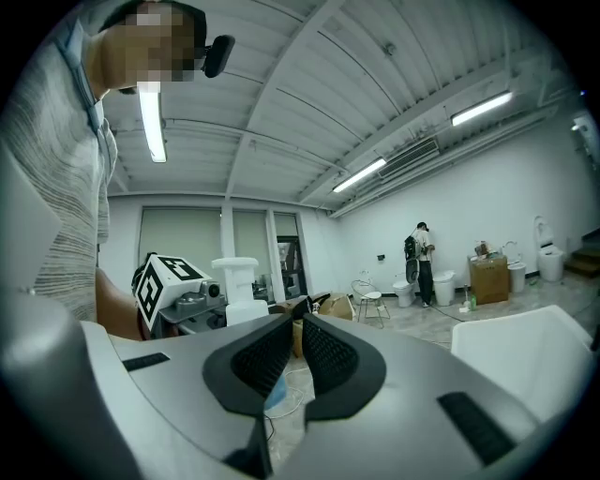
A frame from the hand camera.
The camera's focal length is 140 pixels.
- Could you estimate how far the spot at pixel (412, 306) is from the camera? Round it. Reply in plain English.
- Close to 2.3 m.
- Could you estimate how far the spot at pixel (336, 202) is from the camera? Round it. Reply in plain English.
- Close to 4.6 m.
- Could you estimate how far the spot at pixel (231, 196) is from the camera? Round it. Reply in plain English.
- Close to 2.9 m.
